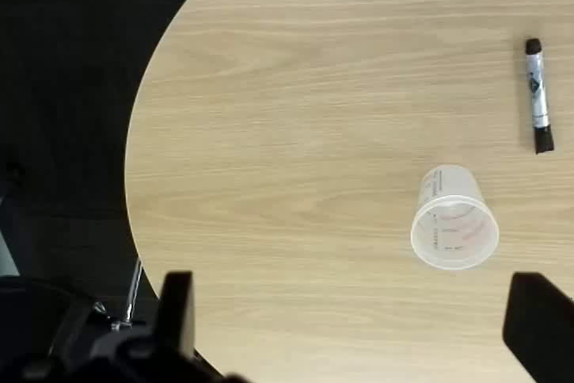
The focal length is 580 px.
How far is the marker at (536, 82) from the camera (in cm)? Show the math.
Real size ≈ 13.3 cm
Opposite edges: (531, 37), (545, 152)
Size in pixels = √((545 - 531)² + (152 - 37)²) = 116 px
Distance from the camera = focal length · real size / size in pixels = 580 · 13.3 / 116 = 66.5 cm
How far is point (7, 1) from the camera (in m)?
1.522
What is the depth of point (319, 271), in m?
0.861
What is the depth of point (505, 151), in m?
0.693
